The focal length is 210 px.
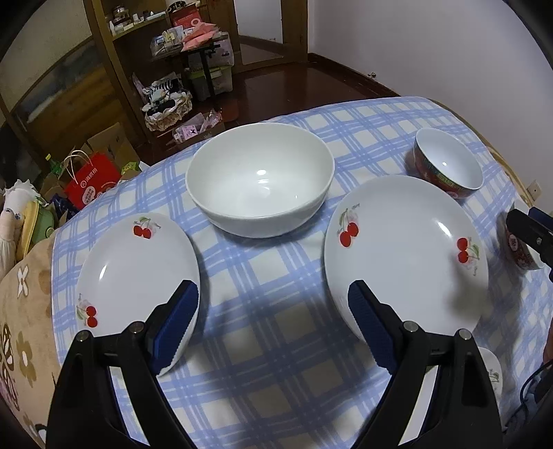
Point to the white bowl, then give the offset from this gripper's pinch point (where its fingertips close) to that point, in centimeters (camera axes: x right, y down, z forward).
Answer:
[259,180], offset (-1.6, -8.6, 10.6)

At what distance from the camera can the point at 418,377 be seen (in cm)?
4.2

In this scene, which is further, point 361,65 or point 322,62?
point 322,62

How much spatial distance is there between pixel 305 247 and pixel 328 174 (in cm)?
7.1

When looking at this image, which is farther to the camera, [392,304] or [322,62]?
[322,62]

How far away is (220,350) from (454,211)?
0.281m

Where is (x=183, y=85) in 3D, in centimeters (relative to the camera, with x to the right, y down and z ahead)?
(-55.1, -84.5, 100.2)

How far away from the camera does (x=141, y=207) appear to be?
0.804 ft

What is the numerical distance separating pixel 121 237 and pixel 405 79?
1.597m

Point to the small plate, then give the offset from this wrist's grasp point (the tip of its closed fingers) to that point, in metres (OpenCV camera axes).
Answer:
[138,276], offset (-0.154, 0.024, 0.073)

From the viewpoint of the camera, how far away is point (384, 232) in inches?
7.88

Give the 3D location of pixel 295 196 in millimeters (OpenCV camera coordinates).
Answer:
(23, -32, 229)

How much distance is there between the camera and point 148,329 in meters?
0.066

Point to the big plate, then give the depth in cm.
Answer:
(408, 256), 18.5 cm

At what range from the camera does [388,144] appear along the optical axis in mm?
265

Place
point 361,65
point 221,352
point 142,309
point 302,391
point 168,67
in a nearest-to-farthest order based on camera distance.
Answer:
point 302,391 → point 221,352 → point 142,309 → point 168,67 → point 361,65

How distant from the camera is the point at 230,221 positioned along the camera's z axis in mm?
154

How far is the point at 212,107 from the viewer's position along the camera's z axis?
1075 millimetres

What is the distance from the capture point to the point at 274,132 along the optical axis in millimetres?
220

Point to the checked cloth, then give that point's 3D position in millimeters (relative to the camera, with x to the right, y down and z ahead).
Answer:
[277,332], at (3, 90, 164)

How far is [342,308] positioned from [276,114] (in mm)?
1184
